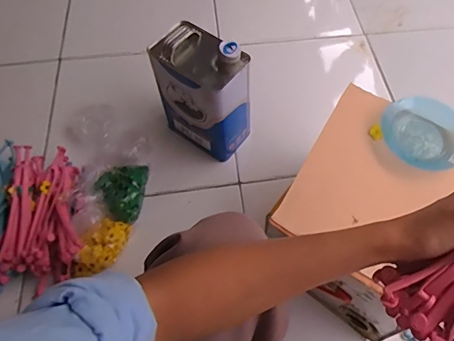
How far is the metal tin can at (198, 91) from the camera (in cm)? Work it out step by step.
Endpoints: (185, 21), (225, 161)
Physical size ~ 29.2 cm
Size in the image = sqrt((225 - 185)**2 + (161 - 21)**2) = 146 px
Focal length ~ 400 px
Depth = focal length * physical size / size in the image = 400 * 29.2 / 146 = 80.0 cm
